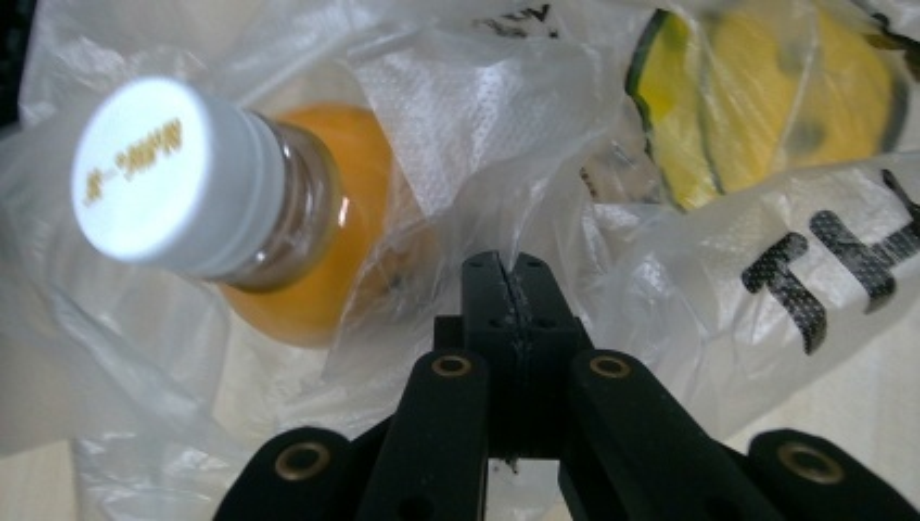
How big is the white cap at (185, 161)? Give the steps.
Physical size ≈ 2.7 cm
Edges: (142, 263), (213, 97)
Size in the image = √((213 - 142)² + (263 - 97)²) = 181 px
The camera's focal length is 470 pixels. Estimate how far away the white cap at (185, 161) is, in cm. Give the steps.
Distance from the camera = focal length · physical size / size in the image = 470 · 2.7 / 181 = 7.0 cm
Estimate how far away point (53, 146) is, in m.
0.284
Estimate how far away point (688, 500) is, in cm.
4.8
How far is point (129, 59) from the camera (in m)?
0.300
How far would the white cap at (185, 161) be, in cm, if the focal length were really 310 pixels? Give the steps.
Distance from the camera = focal length · physical size / size in the image = 310 · 2.7 / 181 = 4.6 cm
